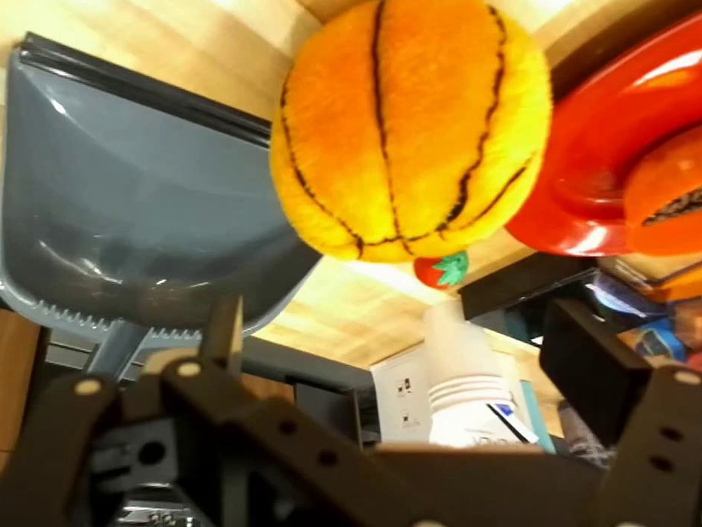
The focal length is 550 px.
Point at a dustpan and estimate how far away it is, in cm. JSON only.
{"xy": [142, 188], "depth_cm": 36.8}
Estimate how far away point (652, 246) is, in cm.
41.0
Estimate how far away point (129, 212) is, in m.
0.386
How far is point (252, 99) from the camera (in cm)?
31.7
